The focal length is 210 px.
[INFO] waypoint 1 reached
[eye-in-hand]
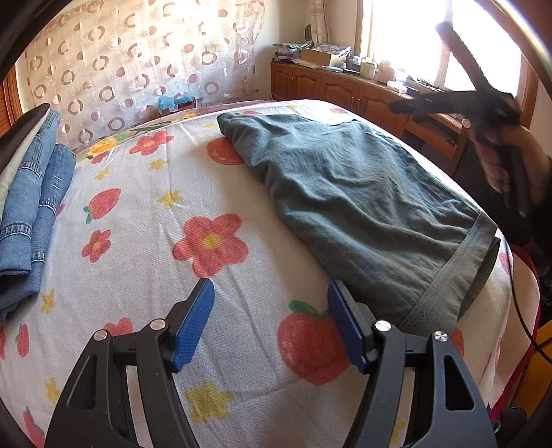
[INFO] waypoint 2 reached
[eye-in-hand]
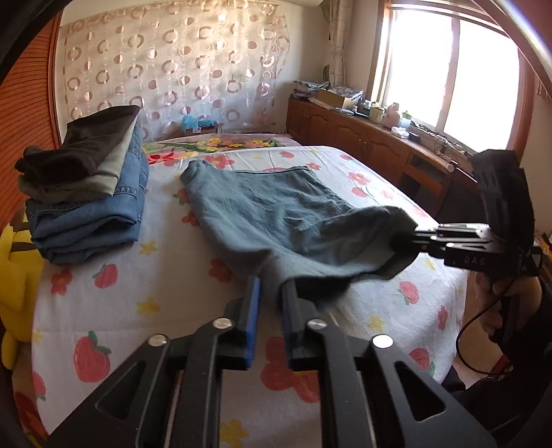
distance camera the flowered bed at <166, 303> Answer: 200 millimetres
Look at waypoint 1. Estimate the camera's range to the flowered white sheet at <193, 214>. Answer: 186 millimetres
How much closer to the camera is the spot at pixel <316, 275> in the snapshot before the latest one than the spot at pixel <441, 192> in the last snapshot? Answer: 582 millimetres
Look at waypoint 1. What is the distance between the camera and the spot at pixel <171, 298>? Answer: 133 millimetres
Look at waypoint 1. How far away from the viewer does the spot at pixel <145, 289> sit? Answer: 136 millimetres
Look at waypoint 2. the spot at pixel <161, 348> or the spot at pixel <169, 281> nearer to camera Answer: the spot at pixel <161, 348>
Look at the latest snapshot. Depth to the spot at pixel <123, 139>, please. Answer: 249 millimetres
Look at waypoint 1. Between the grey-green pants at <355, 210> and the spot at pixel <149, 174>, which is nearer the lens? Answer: the grey-green pants at <355, 210>
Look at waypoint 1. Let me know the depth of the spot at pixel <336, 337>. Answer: 120 millimetres
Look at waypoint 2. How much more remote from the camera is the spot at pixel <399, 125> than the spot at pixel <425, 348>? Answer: 1320 millimetres
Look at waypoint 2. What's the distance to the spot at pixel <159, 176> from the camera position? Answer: 389 millimetres
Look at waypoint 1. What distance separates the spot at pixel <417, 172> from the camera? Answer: 236 millimetres
